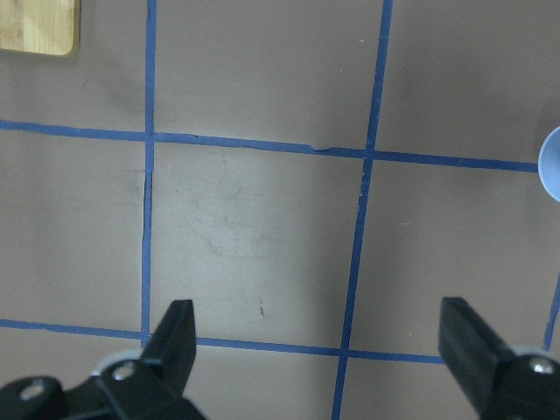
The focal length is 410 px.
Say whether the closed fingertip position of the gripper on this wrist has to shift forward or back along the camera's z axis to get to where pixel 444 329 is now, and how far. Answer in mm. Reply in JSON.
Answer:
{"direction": "back", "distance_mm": 19}

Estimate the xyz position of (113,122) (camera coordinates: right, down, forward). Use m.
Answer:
(-0.188, -0.093, 0.443)

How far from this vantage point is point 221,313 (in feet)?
1.591

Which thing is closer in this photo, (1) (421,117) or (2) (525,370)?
(2) (525,370)

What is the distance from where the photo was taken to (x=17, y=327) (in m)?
0.493

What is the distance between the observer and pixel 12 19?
41.7 cm

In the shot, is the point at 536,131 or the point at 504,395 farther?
the point at 536,131

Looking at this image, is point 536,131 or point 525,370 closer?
point 525,370

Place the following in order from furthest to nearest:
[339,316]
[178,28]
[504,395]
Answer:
[339,316]
[178,28]
[504,395]

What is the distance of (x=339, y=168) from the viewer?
1.475ft

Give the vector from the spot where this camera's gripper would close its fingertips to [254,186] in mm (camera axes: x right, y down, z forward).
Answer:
(-48, -63, 296)

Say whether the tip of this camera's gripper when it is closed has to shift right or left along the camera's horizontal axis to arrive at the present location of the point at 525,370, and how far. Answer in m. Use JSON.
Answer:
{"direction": "right", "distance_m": 0.046}

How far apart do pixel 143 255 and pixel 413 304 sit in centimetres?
31.8

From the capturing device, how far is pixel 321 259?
470mm

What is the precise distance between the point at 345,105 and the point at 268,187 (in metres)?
0.121

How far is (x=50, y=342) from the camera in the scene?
0.495m

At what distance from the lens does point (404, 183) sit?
1.483ft

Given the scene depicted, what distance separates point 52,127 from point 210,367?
0.331 m

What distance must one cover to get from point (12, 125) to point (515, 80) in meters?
0.542

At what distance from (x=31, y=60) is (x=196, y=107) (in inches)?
7.08

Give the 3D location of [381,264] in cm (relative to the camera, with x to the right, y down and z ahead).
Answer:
(10.9, 6.4, 47.1)

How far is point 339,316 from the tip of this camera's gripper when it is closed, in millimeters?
340

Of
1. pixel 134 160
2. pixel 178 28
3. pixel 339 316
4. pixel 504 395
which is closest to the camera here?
pixel 504 395

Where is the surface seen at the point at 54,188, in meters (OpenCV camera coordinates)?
(-0.260, -0.022, 0.458)

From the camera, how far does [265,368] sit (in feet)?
1.635

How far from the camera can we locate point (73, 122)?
17.47 inches

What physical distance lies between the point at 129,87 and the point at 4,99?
13.8cm
